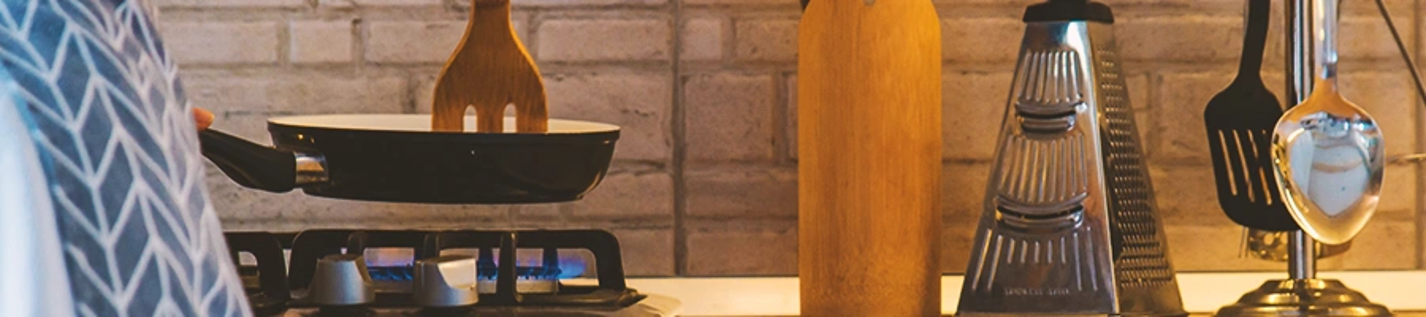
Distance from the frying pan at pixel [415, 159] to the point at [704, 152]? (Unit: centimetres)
48.4 cm
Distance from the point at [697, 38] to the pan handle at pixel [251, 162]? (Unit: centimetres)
61.7 cm
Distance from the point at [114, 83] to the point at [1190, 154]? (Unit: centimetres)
125.1 cm
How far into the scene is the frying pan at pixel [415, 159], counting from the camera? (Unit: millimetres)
1624 mm
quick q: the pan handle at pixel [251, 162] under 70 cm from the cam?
no
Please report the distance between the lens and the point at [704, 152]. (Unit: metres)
2.052 m
